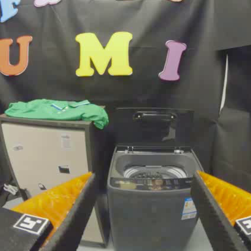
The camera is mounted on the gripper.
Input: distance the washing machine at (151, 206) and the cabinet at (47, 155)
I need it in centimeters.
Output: 44.0 cm.
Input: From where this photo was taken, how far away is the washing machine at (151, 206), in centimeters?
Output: 66.2 cm.
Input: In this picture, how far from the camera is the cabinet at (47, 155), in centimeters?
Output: 69.8 cm.
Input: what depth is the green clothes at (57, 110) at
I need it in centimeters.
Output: 74.8 cm.
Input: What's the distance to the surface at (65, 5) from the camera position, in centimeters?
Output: 100.7 cm.
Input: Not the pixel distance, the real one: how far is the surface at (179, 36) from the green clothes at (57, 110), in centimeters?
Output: 90.8 cm.
